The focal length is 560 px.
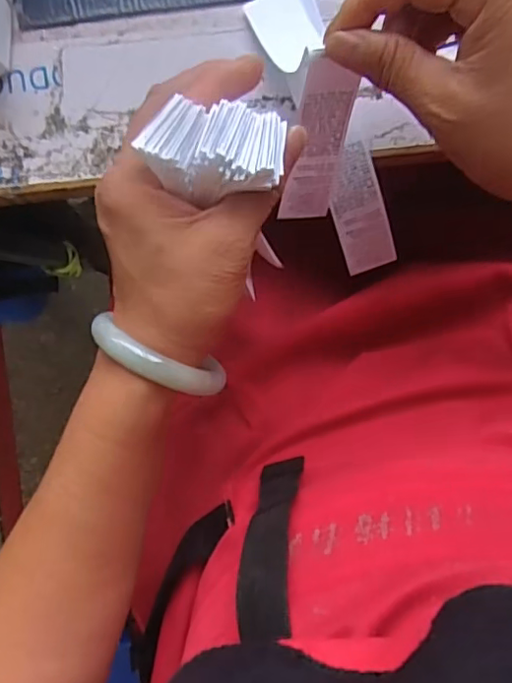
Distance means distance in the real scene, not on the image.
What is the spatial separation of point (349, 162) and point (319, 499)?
18.7cm

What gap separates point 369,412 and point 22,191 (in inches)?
9.43

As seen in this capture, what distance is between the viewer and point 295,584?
0.248 meters

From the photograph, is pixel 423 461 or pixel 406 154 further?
pixel 406 154

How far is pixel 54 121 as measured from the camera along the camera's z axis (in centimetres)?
32.1

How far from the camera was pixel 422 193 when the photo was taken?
43.8 centimetres

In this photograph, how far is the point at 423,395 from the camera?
31.5cm

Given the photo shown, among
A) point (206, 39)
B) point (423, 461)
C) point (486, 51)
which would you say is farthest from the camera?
point (206, 39)

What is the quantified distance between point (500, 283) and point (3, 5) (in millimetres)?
331

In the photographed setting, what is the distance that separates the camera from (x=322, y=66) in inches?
10.21

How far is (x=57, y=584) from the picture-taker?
27.1 centimetres

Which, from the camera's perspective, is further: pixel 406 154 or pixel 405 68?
pixel 406 154

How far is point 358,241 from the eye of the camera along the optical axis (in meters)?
0.341

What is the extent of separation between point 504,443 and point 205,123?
207 millimetres

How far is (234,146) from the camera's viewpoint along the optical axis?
22.4 centimetres

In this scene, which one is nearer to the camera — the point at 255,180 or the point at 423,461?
the point at 255,180

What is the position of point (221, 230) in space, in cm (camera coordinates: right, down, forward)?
(-1.5, -4.7, 23.6)

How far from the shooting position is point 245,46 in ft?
1.030

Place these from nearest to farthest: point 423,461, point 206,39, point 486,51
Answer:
point 486,51
point 423,461
point 206,39

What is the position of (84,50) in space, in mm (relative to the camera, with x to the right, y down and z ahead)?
(-98, -166, 319)

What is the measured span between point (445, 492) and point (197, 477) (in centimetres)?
15.6

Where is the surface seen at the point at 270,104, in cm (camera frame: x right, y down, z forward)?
(0.8, -13.5, 32.0)

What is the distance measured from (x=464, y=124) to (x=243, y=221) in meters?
0.098
